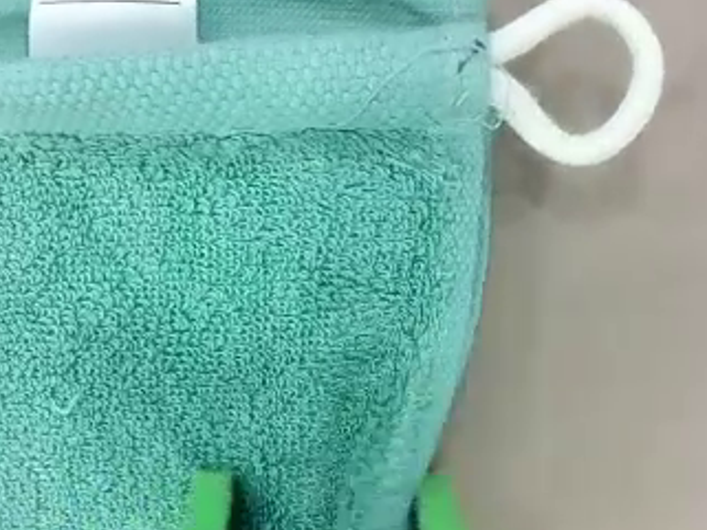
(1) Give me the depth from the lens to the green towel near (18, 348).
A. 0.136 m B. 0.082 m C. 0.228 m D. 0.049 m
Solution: A
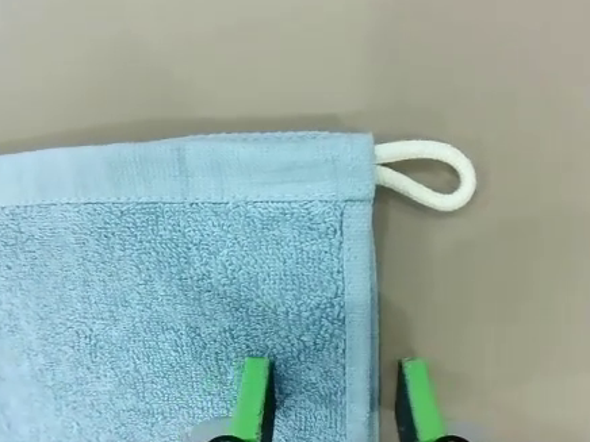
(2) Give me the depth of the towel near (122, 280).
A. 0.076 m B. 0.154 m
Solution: B
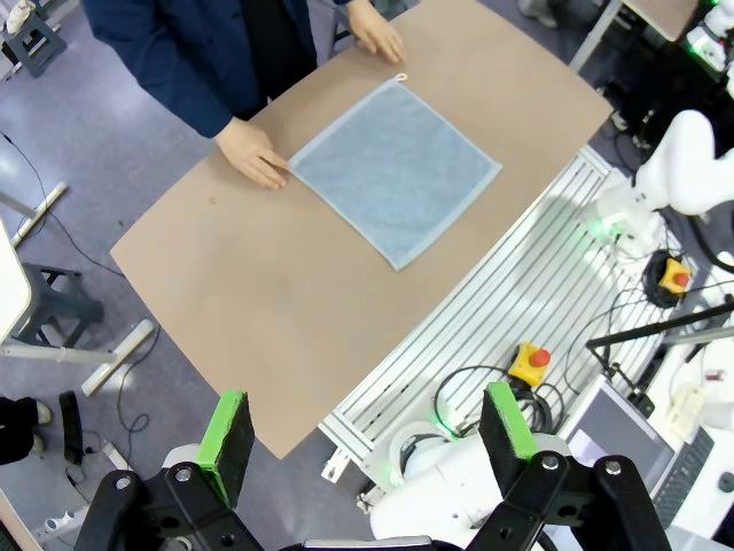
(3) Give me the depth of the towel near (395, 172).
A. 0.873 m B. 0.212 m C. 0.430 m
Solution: A
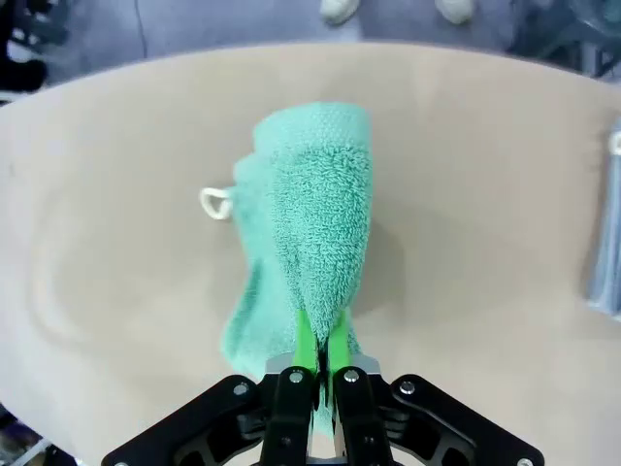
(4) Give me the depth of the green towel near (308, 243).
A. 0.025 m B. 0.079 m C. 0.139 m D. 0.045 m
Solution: C
